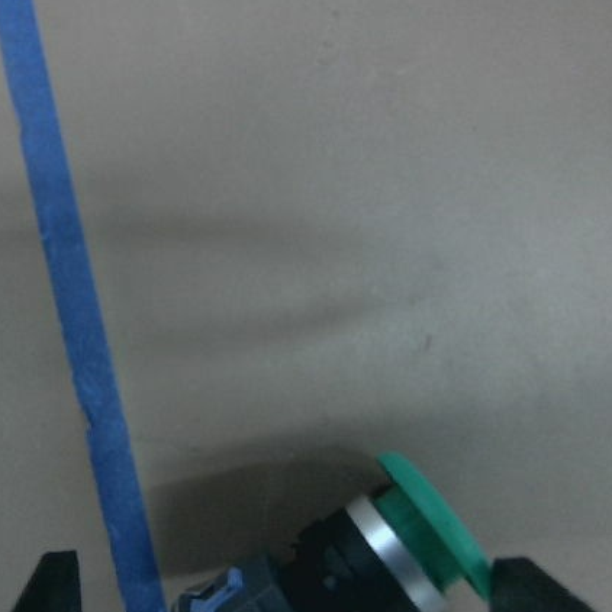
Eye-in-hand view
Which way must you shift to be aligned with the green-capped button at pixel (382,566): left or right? right
